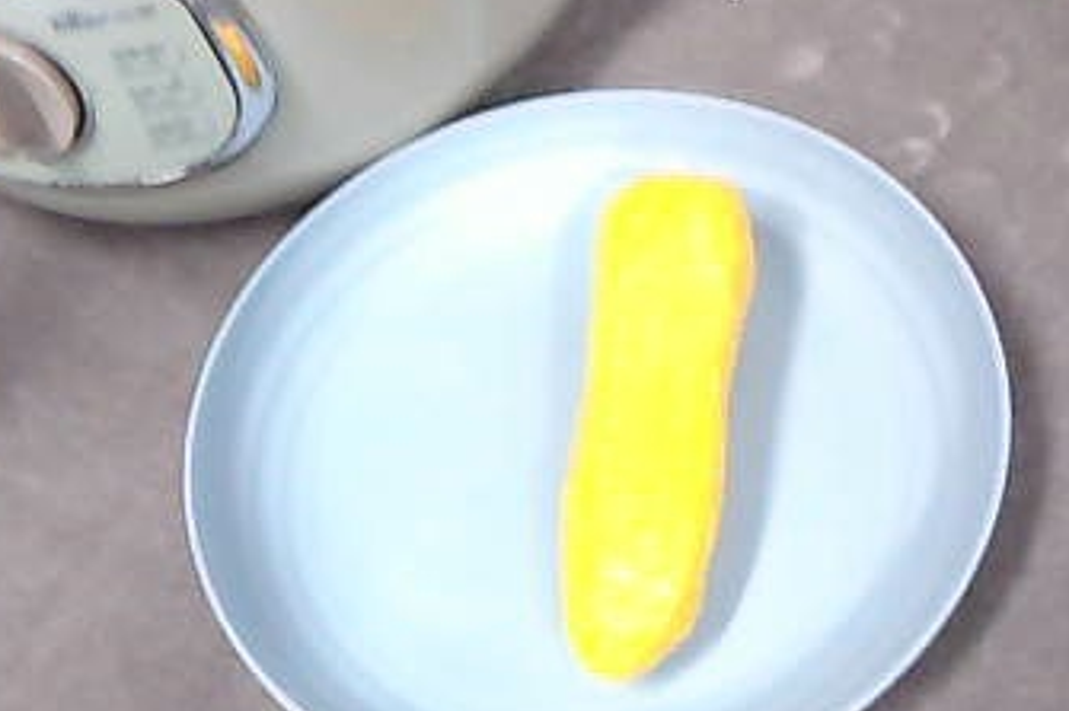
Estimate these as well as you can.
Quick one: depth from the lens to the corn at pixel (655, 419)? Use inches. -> 13.1 in or so.
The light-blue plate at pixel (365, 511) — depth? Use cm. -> Looks like 37.7 cm.
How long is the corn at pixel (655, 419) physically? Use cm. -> Around 12.6 cm long.
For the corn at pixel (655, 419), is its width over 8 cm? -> no
